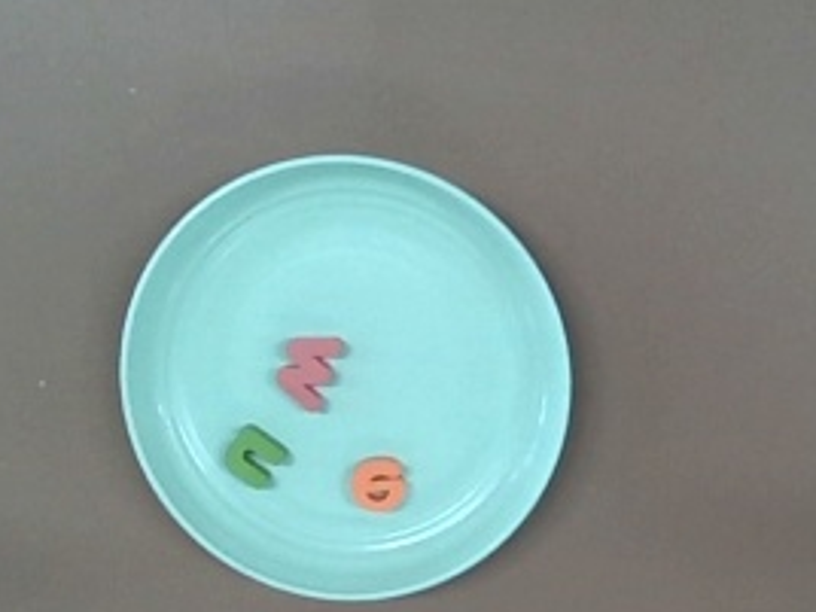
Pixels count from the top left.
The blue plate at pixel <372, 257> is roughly 20 centimeters across.
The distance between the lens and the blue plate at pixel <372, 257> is 52 centimeters.
